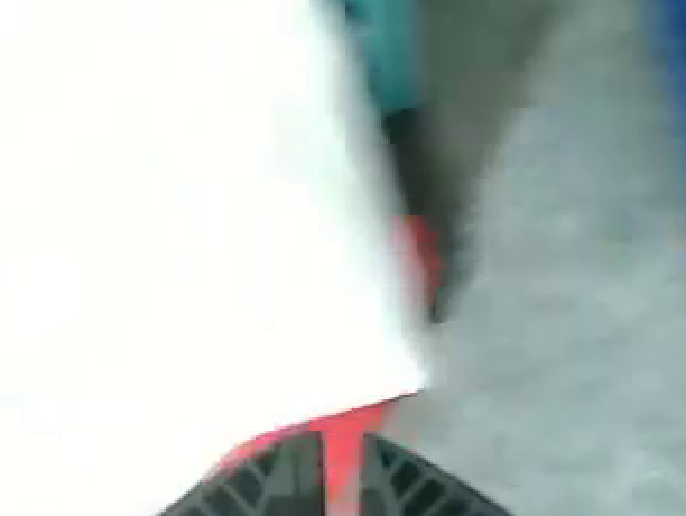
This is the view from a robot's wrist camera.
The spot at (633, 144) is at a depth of 22.7 cm.
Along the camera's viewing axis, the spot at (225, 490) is 11.5 cm out.
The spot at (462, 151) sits 22.4 cm from the camera.
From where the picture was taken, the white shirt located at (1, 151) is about 17.2 cm away.
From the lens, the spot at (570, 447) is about 23.5 cm away.
